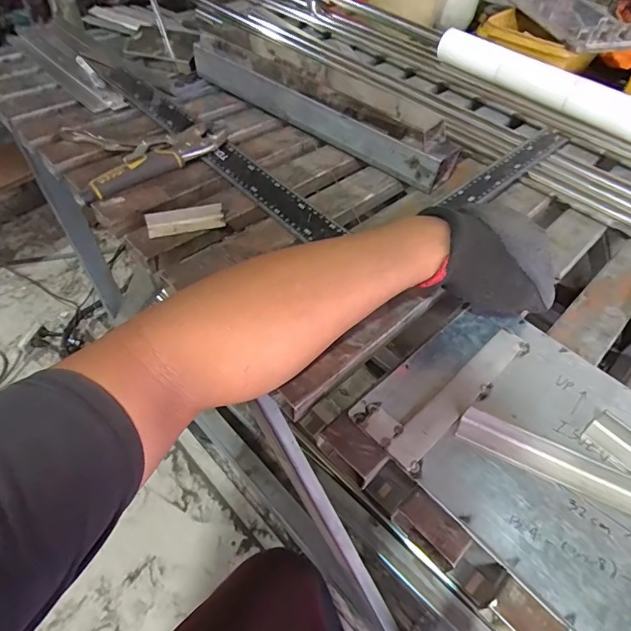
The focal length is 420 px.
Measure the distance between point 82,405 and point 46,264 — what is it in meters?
1.61

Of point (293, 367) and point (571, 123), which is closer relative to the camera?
point (293, 367)

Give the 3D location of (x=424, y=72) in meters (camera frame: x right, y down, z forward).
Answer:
(0.197, -0.438, 0.751)

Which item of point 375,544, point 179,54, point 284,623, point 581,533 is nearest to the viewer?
point 581,533

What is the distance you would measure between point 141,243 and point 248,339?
0.22 meters

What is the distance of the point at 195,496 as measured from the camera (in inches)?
43.14

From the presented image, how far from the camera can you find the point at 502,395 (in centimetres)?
35.1

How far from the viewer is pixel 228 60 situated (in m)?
0.59

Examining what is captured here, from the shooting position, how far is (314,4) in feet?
2.78

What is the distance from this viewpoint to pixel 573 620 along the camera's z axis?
0.25 meters

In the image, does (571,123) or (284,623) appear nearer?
(284,623)

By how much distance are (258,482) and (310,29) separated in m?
1.00

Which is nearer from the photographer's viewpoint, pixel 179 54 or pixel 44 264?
pixel 179 54

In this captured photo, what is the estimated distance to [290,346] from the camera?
0.31 metres

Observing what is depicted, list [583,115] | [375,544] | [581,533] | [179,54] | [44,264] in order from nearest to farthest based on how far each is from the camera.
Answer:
[581,533]
[583,115]
[179,54]
[375,544]
[44,264]

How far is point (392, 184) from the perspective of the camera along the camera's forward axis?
549 millimetres

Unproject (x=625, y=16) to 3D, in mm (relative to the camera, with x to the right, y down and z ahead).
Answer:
(562, -542, 757)

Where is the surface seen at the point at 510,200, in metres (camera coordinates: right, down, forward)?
(0.251, -0.149, 0.538)

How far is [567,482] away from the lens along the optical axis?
11.97 inches

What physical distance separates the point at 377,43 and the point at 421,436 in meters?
0.81

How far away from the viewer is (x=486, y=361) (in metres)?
0.37

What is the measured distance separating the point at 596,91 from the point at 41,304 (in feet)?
5.17

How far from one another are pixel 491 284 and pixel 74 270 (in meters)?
1.62
